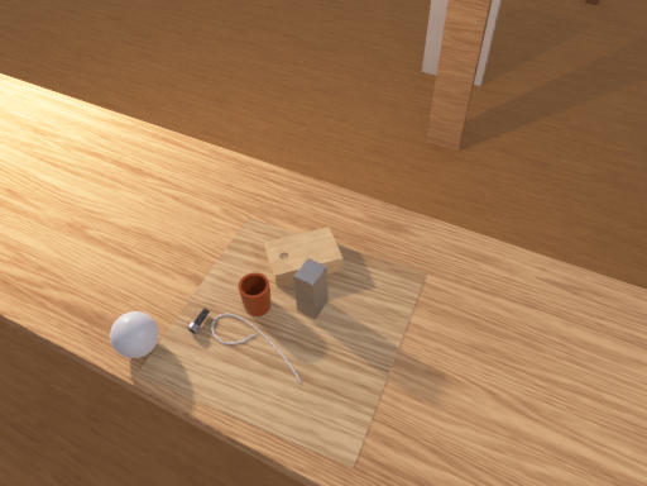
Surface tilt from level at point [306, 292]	90°
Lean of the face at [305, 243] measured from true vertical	90°
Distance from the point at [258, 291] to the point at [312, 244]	11.9 cm
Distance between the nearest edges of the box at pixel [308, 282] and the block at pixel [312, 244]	2.8 cm
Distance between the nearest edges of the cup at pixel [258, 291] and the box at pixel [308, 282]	4.0 cm
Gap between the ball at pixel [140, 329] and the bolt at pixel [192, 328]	4.2 cm
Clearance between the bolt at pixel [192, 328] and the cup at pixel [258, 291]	5.3 cm
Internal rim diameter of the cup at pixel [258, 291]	3.8 cm
